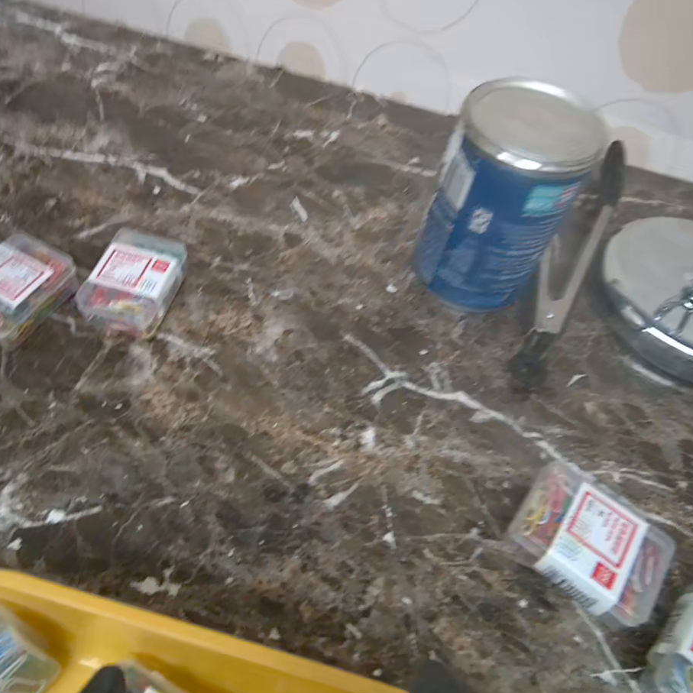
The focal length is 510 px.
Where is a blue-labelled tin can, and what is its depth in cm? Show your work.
Location: (530, 140)
Opposite edges: (442, 164), (560, 225)
Apparent span = √((560 − 442)² + (225 − 164)²) = 133 px
Actual span ≈ 7.9 cm
Distance from the camera = focal length × actual span / apparent span = 510 × 7.9 / 133 = 30.3 cm
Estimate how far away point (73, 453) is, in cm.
29.8
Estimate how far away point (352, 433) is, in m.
0.314
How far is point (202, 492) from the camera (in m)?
0.290
